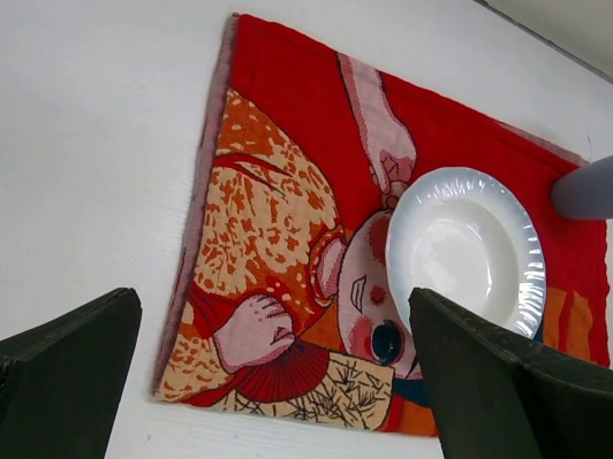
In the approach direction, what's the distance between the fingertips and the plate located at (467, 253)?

220 millimeters

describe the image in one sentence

A white plate sits on a colourful, mostly red and orange printed cloth spread on a white surface, with a grey object at the right and dark gripper fingers at the bottom corners.

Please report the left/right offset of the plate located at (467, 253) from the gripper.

right 198 millimeters

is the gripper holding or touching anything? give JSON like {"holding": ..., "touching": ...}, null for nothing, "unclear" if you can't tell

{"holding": null, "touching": "unclear"}

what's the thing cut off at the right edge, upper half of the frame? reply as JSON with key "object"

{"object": "smooth grey rounded item, possibly a cup"}

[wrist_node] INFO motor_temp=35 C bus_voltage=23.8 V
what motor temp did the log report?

35 C

